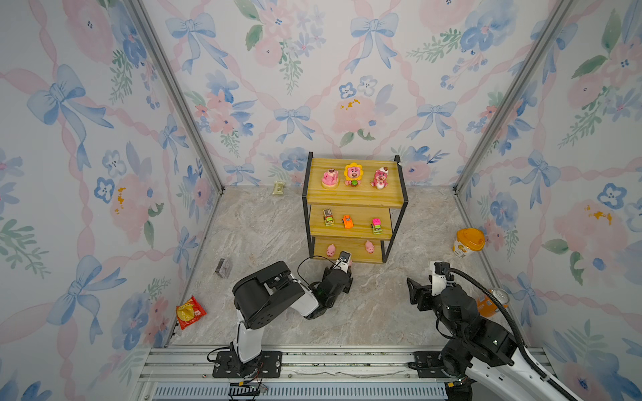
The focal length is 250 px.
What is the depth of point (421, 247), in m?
1.017
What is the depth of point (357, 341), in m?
0.804
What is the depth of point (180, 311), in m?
0.829
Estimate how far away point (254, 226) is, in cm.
108.1
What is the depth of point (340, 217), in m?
0.881
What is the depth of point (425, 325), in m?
0.838
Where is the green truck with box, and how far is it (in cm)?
(327, 214), 85.5 cm
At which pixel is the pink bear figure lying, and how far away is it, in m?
(380, 178), 0.716 m
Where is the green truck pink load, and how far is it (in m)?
(377, 225), 0.837 m
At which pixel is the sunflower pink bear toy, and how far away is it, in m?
(353, 172), 0.721 m
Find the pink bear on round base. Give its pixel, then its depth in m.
(331, 179), 0.728 m
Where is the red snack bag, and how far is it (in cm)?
(191, 311), 82.2 cm
